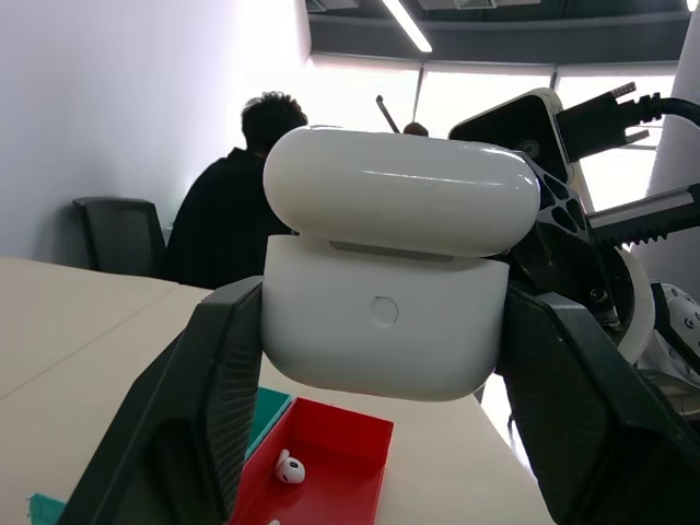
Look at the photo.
The z-distance from the camera to the earbud near x=290, y=470 is 281 mm.
The earbud near x=290, y=470 is roughly 18 mm across.
The red tray appears at a camera distance of 324 mm.
